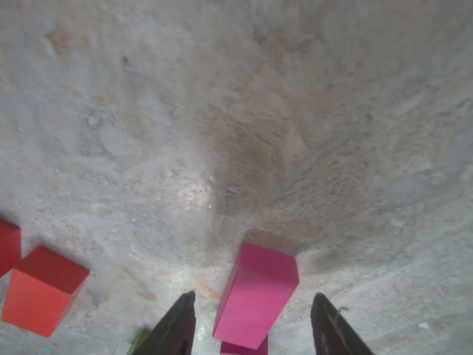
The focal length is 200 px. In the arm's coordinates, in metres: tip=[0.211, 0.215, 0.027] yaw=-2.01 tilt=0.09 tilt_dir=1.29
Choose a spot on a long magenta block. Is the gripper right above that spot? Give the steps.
Long magenta block: at (255, 294)
Going straight down, the gripper lands at: (254, 296)
Offset right in the picture ~ 0.000 m
Offset up in the picture ~ 0.001 m
Picture right, in the arm's axes = (cos(yaw), sin(yaw)) = (cos(-2.01), sin(-2.01)) = (-0.425, -0.905)
Picture up, in the arm's axes = (-sin(yaw), cos(yaw)) = (0.905, -0.425)
Move = offset right * picture right + offset up * picture up = 0.000 * (-0.425, -0.905) + 0.001 * (0.905, -0.425) = (0.001, 0.000) m
Goal = tip + move = (0.211, 0.215) + (0.001, 0.000) = (0.212, 0.215) m
Length of the move = sqrt(0.001**2 + 0.000**2) = 0.001 m
Lined up (within 0.02 m)? 0.001 < 0.02, so yes
